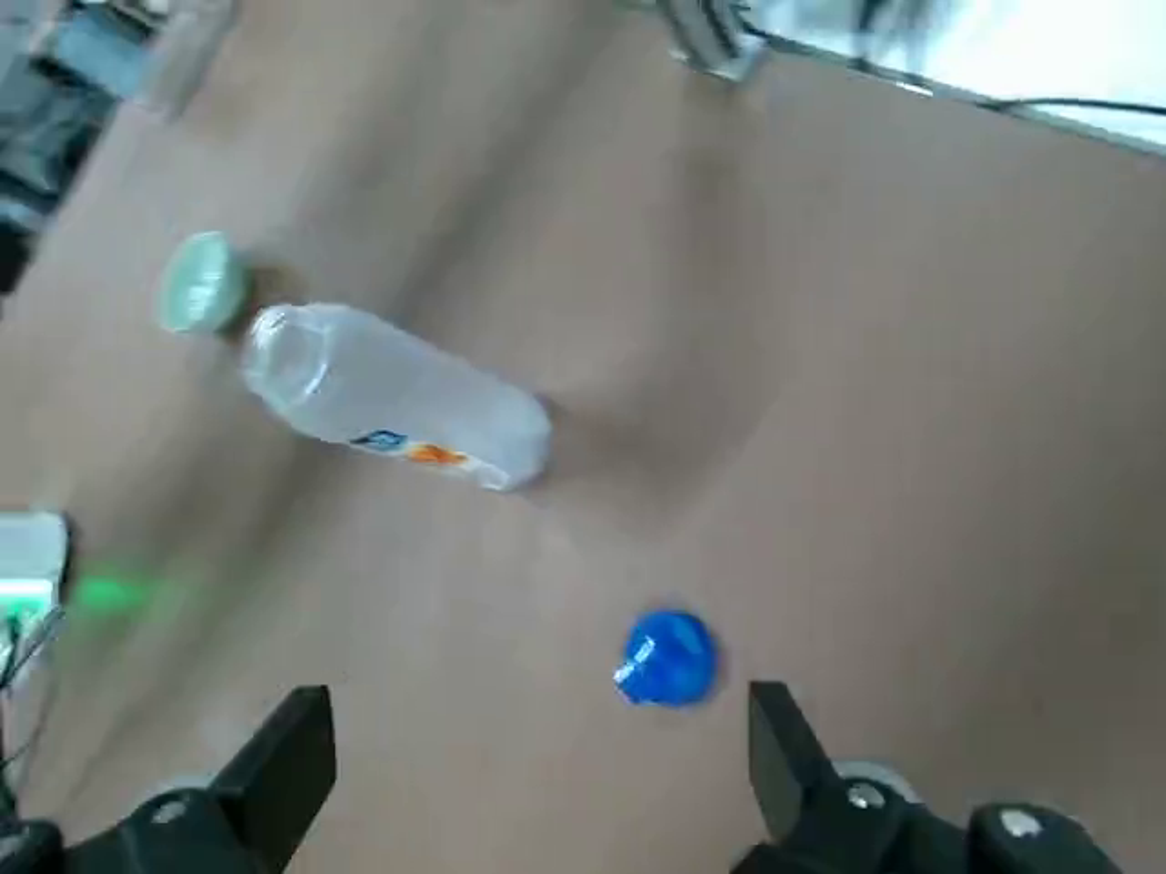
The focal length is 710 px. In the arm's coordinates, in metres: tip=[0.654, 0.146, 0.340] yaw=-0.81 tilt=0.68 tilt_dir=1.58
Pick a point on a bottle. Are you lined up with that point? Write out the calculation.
Bottle: at (394, 397)
Where the gripper would land if it went straight down: (854, 678)
Offset right in the picture ≈ -0.226 m
Offset up in the picture ≈ 0.173 m
Picture right, in the arm's axes = (cos(yaw), sin(yaw)) = (cos(-0.81), sin(-0.81)) = (0.689, -0.724)
Picture up, in the arm's axes = (-sin(yaw), cos(yaw)) = (0.724, 0.689)
Move = offset right × picture right + offset up × picture up = -0.226 × (0.689, -0.724) + 0.173 × (0.724, 0.689) = (-0.030, 0.283) m
Goal = tip + move = (0.654, 0.146) + (-0.030, 0.283) = (0.624, 0.429) m
Length of the move = √((-0.030)² + 0.283²) = 0.285 m
Lined up (within 0.02 m)? 0.285 ≥ 0.02, so no
